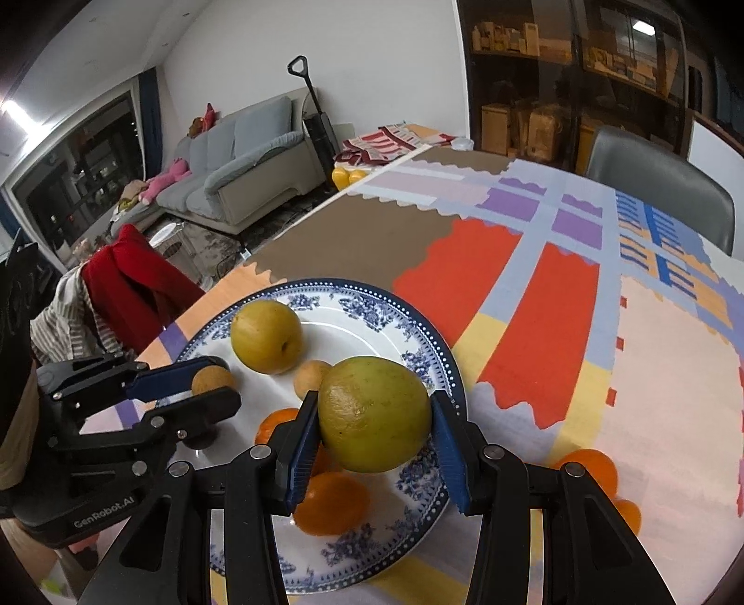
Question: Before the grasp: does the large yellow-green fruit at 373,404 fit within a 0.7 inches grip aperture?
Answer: No

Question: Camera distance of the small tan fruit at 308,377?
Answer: 15.5 centimetres

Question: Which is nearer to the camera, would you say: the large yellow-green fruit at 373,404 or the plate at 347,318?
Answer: The large yellow-green fruit

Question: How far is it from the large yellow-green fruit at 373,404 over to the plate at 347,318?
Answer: 11.3 centimetres

